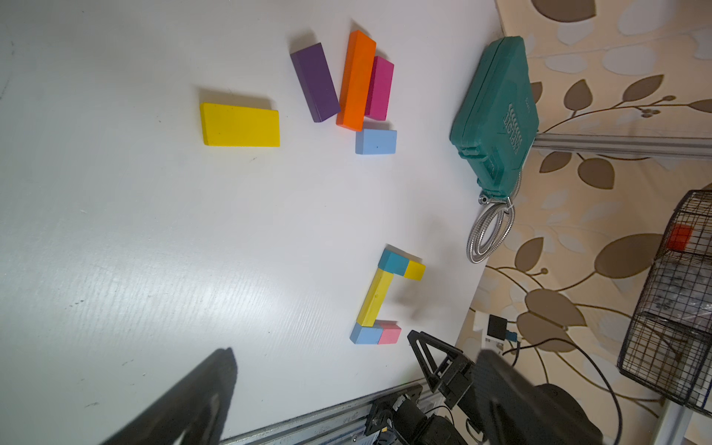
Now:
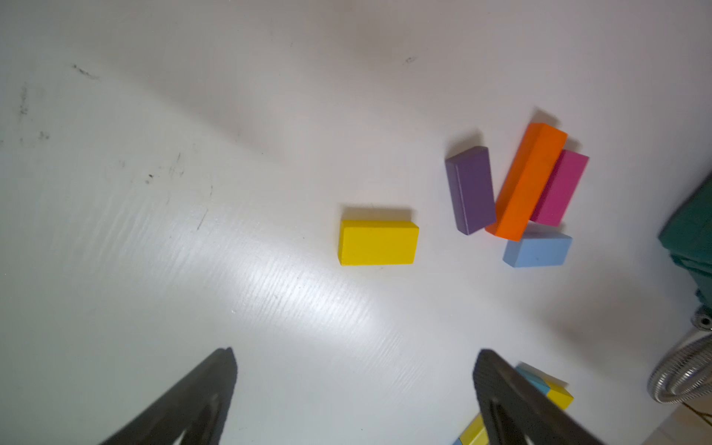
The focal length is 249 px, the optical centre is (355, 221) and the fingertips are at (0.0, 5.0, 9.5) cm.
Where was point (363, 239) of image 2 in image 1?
[226, 119]
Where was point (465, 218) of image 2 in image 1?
[316, 107]
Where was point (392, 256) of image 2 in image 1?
[258, 139]
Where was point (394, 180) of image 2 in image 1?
[247, 67]
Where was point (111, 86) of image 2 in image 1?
out of view
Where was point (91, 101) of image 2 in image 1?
out of view
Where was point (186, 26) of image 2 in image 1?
out of view
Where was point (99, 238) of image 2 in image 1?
out of view
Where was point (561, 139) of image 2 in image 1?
[372, 46]
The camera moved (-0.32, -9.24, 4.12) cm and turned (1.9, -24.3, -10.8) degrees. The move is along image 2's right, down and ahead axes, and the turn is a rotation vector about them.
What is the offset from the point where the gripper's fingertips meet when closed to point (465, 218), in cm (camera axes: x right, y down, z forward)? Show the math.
Match in image 1: (316, 107)
Lens distortion: small, but non-square pixels can throw off triangulation
Depth by eye: about 19.8 cm
Right of the camera = (x - centre x) * depth / focal length = (465 - 355) * 19.8 / 249 = 8.7 cm
Down from the camera = (y - centre y) * depth / focal length = (218 - 221) * 19.8 / 249 = -0.2 cm
Offset = (right, down, depth) - fingertips = (8.7, -0.2, 19.8) - (0.0, 5.0, 9.5) = (8.7, -5.2, 10.3) cm
Between the fingers? no
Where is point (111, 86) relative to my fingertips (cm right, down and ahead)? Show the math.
Match in image 1: out of view, so can't triangulate
Depth by eye: about 13.3 cm
Right of the camera: about -13.1 cm
Down from the camera: about -6.8 cm
Offset = (right, down, depth) - fingertips = (-13.1, -6.8, 13.3) - (0.0, 5.0, 9.5) = (-13.1, -11.8, 3.8) cm
Between the fingers? no
